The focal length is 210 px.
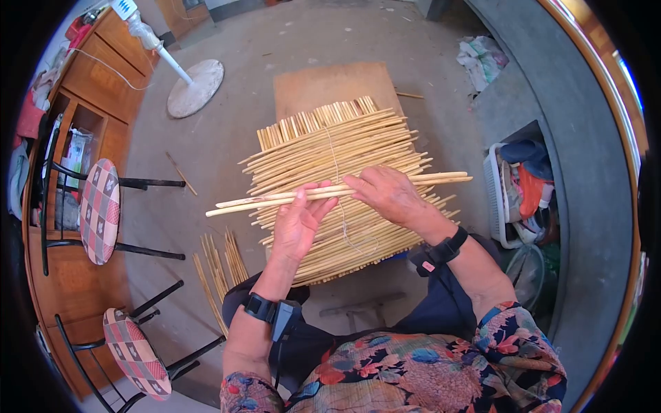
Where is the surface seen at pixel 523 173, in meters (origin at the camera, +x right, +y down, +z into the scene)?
(0.731, -0.117, 0.548)

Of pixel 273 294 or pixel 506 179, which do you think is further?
pixel 506 179

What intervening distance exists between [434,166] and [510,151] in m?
0.374

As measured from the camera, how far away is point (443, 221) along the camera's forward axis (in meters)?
0.310

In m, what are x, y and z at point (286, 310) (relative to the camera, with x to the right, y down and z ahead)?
(-0.065, 0.154, 0.276)

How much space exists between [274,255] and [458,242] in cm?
29.6

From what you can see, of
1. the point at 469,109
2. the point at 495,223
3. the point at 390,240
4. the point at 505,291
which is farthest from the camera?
the point at 469,109

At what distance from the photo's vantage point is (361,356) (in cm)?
25.9

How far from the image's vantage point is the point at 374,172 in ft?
1.058

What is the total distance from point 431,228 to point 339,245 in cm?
28.9

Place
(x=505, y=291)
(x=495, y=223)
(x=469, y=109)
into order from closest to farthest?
1. (x=505, y=291)
2. (x=495, y=223)
3. (x=469, y=109)

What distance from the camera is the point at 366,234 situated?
1.820 feet

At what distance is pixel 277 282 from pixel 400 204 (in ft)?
0.742

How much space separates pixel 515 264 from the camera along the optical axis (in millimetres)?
494

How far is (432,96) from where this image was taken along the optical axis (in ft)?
2.658

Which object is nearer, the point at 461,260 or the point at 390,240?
the point at 461,260

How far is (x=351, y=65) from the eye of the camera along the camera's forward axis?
2.154 feet

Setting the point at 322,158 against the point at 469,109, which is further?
the point at 469,109

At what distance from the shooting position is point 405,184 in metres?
0.315

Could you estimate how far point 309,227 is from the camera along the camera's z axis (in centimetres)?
35.3

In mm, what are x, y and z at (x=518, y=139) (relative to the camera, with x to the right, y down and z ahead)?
(727, -255, 549)

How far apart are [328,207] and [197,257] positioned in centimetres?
75.1

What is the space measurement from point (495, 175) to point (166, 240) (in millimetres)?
1482
